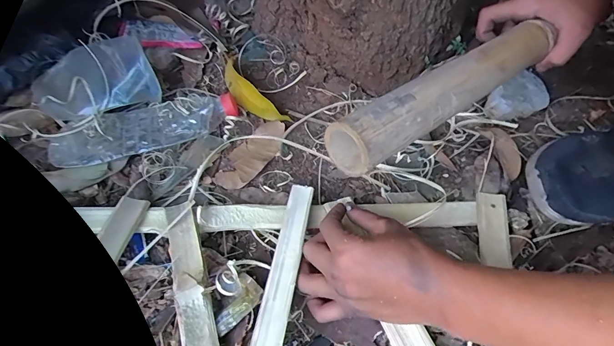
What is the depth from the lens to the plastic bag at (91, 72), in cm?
45.4
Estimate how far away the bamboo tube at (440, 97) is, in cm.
30.5
